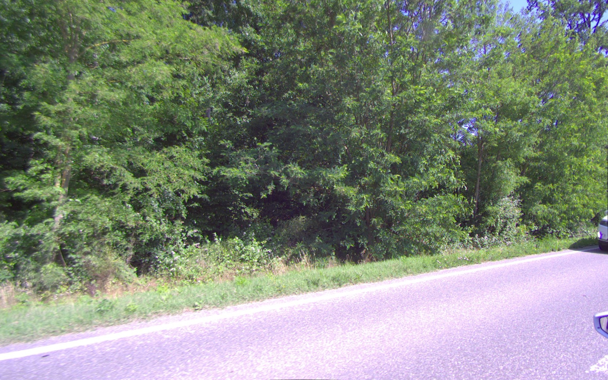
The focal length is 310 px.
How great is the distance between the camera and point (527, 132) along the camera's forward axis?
13205 mm

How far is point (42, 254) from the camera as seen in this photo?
699 centimetres

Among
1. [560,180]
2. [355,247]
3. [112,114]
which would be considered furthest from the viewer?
[560,180]

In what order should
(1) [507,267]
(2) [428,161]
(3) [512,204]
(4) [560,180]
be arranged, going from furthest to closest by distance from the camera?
(4) [560,180], (3) [512,204], (2) [428,161], (1) [507,267]

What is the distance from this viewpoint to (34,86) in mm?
6648

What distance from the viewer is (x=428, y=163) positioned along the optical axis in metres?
10.7

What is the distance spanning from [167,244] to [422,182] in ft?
23.9

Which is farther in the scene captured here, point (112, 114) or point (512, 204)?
point (512, 204)

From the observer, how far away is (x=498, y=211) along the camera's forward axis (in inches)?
525

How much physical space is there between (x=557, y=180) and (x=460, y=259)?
551 inches

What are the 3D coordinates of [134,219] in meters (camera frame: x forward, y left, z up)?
(8.01, 4.41, -0.67)

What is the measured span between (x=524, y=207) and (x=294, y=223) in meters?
12.2

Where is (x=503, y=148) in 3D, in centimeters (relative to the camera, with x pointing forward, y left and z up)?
(1300, -822, 178)

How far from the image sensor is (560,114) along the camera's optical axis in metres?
14.3

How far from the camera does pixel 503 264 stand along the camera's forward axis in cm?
689

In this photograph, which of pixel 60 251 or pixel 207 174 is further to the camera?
pixel 207 174

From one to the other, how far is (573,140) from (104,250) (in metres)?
20.9

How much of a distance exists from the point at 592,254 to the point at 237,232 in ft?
34.2

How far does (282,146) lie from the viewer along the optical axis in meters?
12.2

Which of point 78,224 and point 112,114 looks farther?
point 112,114

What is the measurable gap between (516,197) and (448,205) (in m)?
8.57

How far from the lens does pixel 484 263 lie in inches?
274

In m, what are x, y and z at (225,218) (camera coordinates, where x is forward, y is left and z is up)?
(12.43, 3.22, -0.98)
